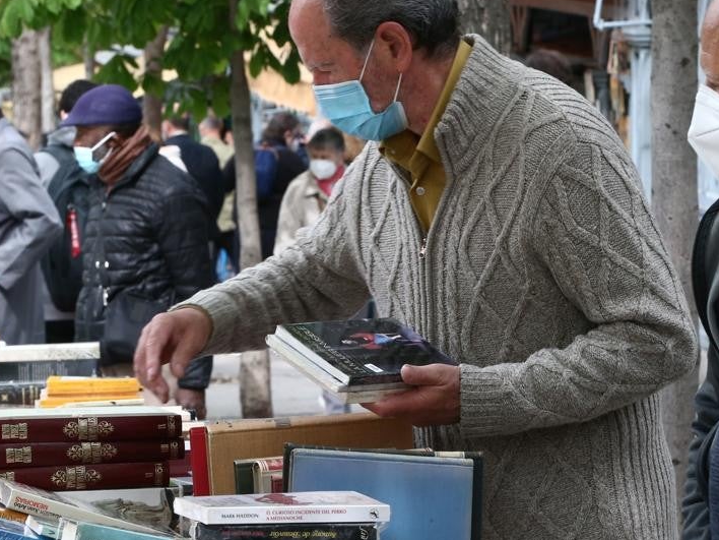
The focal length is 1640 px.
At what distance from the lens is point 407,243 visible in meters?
3.34

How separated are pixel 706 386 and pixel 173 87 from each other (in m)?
7.69

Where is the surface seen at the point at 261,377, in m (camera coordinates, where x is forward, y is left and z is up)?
(9.98, 0.60, -0.66)

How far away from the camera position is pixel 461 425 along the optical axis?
3.04 m

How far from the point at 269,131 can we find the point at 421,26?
11.2 meters

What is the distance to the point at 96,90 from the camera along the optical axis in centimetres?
784

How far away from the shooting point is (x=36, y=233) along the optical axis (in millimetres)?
7709

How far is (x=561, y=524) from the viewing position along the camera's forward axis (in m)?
3.17

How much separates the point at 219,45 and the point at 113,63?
66 centimetres

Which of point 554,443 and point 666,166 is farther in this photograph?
point 666,166

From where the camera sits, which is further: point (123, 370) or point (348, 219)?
point (123, 370)

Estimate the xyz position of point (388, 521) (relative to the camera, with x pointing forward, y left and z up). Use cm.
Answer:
(259, -5, -40)

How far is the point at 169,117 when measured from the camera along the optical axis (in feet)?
33.3

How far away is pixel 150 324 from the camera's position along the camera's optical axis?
3493mm

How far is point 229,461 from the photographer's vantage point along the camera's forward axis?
9.72ft

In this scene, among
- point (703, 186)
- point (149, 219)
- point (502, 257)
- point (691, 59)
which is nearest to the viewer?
point (502, 257)

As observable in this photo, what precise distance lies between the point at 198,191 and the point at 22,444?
4.55 m

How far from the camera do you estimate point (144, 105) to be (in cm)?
1336

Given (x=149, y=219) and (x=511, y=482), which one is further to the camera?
(x=149, y=219)

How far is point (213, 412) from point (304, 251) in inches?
299

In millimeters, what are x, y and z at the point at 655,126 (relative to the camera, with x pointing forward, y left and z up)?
(5619, -1013, 490)

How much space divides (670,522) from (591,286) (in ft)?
1.88

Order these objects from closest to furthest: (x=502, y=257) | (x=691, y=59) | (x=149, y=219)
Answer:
(x=502, y=257) < (x=691, y=59) < (x=149, y=219)
